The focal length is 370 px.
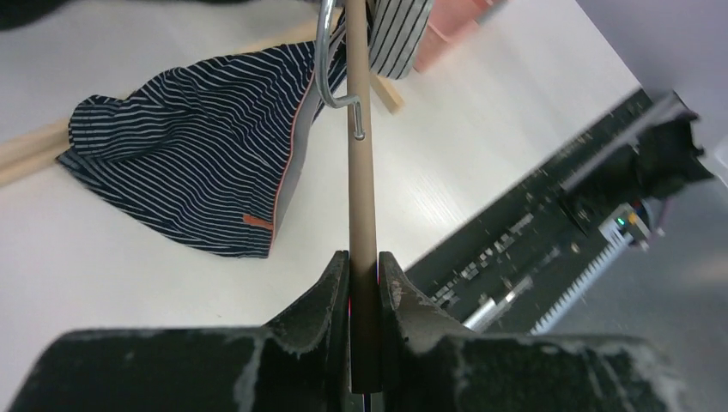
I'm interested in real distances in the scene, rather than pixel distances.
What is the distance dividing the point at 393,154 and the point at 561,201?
0.265m

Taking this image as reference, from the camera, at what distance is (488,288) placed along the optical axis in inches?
18.62

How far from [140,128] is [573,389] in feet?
1.283

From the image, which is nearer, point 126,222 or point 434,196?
point 126,222

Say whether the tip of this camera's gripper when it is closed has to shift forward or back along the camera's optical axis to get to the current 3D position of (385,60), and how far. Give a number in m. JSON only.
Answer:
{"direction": "forward", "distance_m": 0.058}

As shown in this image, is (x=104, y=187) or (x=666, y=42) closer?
(x=104, y=187)

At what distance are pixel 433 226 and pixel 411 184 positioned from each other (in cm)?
6.2

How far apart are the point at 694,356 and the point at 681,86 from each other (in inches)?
19.20

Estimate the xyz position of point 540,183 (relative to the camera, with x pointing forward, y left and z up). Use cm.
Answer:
(55.2, -25.5, 3.6)

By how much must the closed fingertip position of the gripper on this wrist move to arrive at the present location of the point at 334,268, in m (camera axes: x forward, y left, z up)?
(-0.033, 0.009, -0.001)

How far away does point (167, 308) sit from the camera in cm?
36.5

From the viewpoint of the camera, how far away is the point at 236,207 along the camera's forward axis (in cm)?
38.9

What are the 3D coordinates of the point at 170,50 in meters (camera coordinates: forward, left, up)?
(0.439, 0.238, 0.187)

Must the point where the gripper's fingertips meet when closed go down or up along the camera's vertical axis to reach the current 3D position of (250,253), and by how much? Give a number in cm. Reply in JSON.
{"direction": "down", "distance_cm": 3.1}

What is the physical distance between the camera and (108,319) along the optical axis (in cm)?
34.7

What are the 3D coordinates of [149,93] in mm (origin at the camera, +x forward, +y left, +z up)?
(350, 210, 108)

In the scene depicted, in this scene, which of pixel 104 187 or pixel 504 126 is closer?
pixel 104 187

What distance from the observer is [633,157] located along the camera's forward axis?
0.511m

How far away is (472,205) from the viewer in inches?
19.84

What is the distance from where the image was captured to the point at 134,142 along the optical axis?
341mm

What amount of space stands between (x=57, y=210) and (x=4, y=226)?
0.042 meters

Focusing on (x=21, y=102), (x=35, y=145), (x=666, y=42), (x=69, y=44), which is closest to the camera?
(x=35, y=145)

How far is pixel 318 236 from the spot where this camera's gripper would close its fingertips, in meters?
0.285

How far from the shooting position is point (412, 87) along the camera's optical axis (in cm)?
52.8

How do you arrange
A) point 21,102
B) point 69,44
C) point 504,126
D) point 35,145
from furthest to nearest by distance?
1. point 504,126
2. point 69,44
3. point 21,102
4. point 35,145

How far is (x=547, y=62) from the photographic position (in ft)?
2.062

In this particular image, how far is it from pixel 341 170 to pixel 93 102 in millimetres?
256
